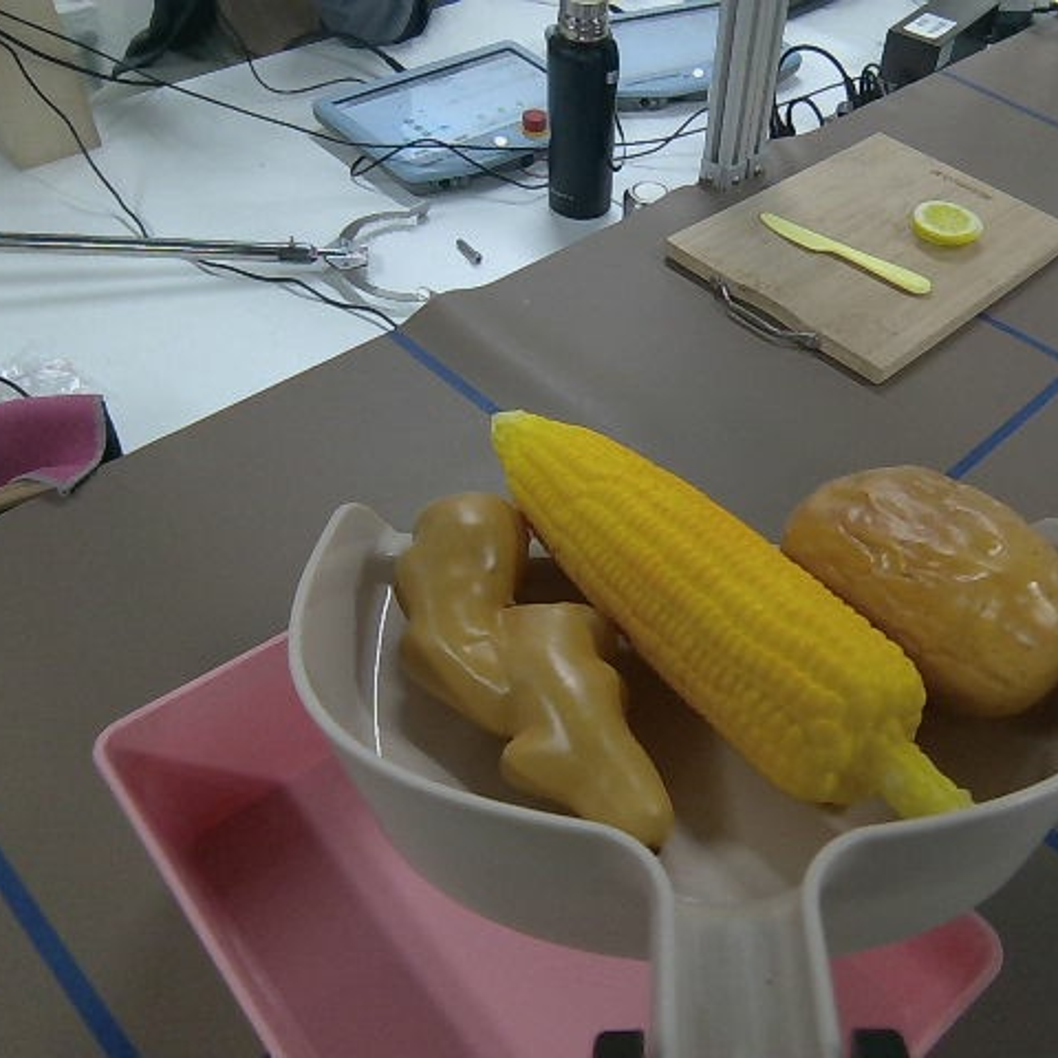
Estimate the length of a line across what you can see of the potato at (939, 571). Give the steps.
Physical size ≈ 7.1 cm
Opposite edges: (849, 476), (1050, 689)
Size in pixels = √((1050 − 849)² + (689 − 476)²) = 293 px
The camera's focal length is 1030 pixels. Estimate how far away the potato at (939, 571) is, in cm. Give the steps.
Distance from the camera = focal length × physical size / size in pixels = 1030 × 7.1 / 293 = 25.0 cm
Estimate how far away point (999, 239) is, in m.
0.95
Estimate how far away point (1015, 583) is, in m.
0.24
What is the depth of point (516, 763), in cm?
22.8
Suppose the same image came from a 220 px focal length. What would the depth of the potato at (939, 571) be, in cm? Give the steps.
Distance from the camera = focal length × physical size / size in pixels = 220 × 7.1 / 293 = 5.3 cm
